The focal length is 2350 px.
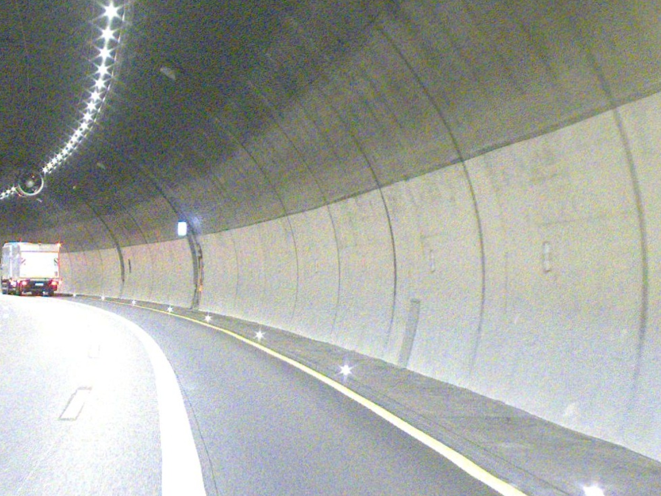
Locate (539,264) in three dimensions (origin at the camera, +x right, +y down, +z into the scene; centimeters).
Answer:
(247, 19, 2788)

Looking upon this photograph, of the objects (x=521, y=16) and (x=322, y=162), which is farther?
(x=322, y=162)

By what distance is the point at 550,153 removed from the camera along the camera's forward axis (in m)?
25.5

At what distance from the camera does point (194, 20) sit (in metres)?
48.7

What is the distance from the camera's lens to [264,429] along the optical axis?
2398 centimetres

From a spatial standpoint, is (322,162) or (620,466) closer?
(620,466)

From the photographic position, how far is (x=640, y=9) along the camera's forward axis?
18923 mm

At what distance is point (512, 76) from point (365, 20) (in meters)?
7.29

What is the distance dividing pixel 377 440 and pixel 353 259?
1188 inches

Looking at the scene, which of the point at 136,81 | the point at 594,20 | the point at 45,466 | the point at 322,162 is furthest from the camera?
the point at 136,81

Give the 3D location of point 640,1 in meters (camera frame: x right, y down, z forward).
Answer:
(2.46, -1.94, 18.82)

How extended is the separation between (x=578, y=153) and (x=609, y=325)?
187 cm

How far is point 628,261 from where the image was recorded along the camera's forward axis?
22542 millimetres

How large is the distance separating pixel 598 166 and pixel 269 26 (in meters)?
19.1

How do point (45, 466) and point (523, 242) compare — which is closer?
point (45, 466)

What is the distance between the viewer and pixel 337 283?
55816 mm

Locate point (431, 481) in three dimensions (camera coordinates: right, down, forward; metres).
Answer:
(0.77, 1.78, 18.04)

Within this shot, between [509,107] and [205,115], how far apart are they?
40407 mm

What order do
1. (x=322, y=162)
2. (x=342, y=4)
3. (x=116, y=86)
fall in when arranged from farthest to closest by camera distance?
(x=116, y=86) → (x=322, y=162) → (x=342, y=4)

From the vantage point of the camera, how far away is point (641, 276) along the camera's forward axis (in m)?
21.9

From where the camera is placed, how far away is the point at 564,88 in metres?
23.3

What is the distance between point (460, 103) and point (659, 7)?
1206 centimetres

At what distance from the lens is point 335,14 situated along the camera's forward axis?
3455 cm
